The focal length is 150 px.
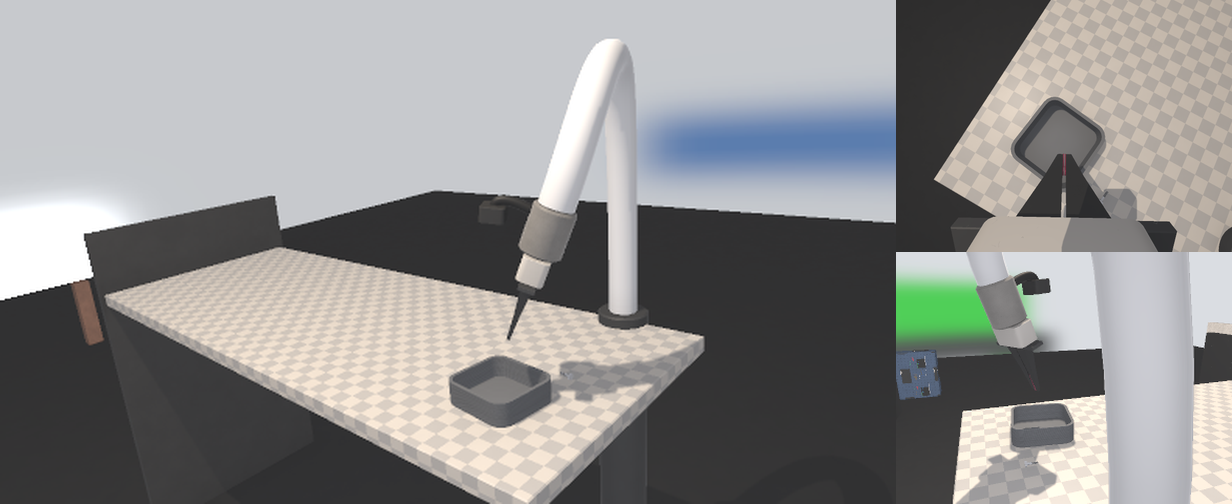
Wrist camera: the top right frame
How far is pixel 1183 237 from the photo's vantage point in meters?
0.24

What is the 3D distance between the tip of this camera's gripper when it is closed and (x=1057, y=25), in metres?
0.26

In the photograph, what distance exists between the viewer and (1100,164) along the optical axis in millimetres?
257

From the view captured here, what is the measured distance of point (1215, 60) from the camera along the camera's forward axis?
0.947 ft

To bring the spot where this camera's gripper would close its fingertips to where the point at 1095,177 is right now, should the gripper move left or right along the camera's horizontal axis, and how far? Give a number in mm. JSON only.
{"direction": "right", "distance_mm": 54}

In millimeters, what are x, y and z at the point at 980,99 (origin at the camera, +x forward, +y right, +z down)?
(993, -570, -179)

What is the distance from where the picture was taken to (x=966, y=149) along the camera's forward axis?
0.25m

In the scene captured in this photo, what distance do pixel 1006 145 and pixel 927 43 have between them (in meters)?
1.32

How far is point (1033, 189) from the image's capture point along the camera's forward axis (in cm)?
24.9

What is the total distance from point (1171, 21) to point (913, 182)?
1.42 meters

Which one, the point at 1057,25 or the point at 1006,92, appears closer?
the point at 1006,92

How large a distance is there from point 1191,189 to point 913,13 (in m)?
1.79

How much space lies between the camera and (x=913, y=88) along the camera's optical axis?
3.251 feet

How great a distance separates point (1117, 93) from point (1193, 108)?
0.14 metres

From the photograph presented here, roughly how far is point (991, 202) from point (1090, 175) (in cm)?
17.3

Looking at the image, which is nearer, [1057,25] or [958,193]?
[958,193]

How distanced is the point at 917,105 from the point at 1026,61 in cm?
114.2

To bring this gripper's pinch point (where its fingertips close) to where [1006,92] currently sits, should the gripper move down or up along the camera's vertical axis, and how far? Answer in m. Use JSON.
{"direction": "up", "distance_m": 0.095}

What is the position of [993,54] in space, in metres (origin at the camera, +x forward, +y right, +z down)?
(1.038, -0.500, -0.507)

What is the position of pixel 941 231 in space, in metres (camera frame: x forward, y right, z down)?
(0.882, -0.737, 0.633)

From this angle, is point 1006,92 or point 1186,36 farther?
point 1186,36

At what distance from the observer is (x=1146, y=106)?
0.895 feet

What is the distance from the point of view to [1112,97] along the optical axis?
0.27 meters

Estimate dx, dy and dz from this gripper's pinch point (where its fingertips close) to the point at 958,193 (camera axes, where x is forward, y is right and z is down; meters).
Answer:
(0.080, -0.176, 0.079)

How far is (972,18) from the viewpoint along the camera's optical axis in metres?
1.07
